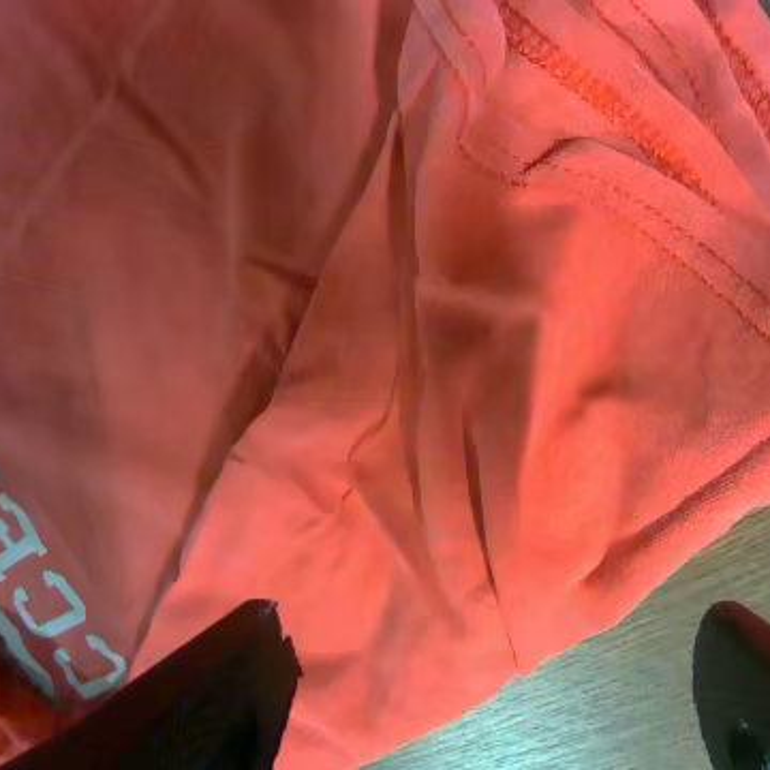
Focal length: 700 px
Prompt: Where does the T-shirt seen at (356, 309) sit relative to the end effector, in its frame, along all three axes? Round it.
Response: left by 4 cm, up by 1 cm, forward by 12 cm

